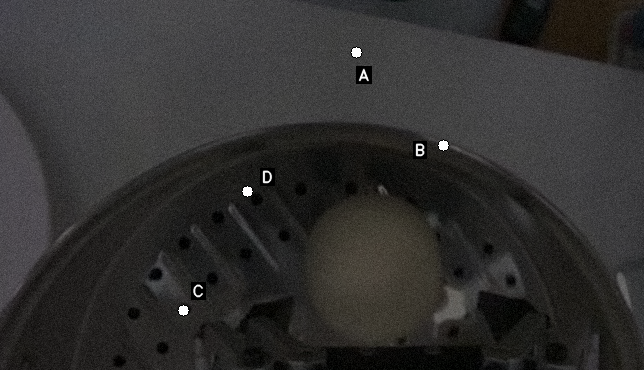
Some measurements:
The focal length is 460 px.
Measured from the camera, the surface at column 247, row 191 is 26 cm away.
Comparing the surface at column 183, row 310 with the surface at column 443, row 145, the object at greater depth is the surface at column 183, row 310.
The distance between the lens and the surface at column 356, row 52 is 41 cm.
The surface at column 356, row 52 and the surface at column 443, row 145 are 24 cm apart.
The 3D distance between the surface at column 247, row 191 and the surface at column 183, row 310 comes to 8 cm.
